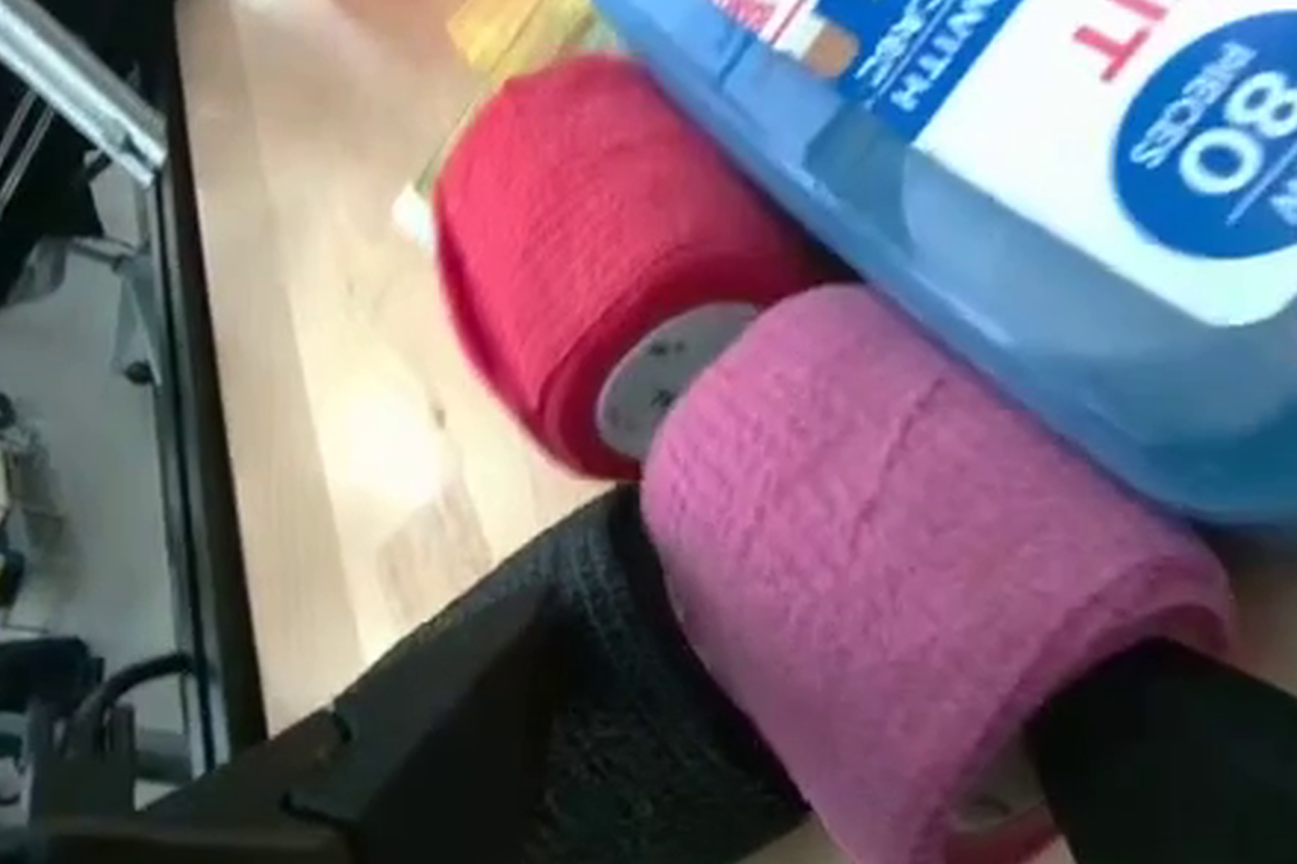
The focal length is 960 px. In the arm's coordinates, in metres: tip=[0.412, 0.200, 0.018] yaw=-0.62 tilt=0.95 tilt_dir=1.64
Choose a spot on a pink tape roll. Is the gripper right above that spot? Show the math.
Pink tape roll: at (903, 603)
Where the gripper would land: (798, 630)
Offset right in the picture ≈ 0.021 m
Offset up in the picture ≈ -0.001 m
Picture right, in the arm's axes = (cos(yaw), sin(yaw)) = (cos(-0.62), sin(-0.62)) = (0.814, -0.581)
Picture up, in the arm's axes = (-sin(yaw), cos(yaw)) = (0.581, 0.814)
Move = offset right × picture right + offset up × picture up = 0.021 × (0.814, -0.581) + (-0.001) × (0.581, 0.814) = (0.017, -0.013) m
New position = tip + move = (0.412, 0.200) + (0.017, -0.013) = (0.429, 0.187) m
Length of the move = √(0.017² + (-0.013)²) = 0.021 m
Lined up (within 0.02 m)? 0.021 ≥ 0.02, so no
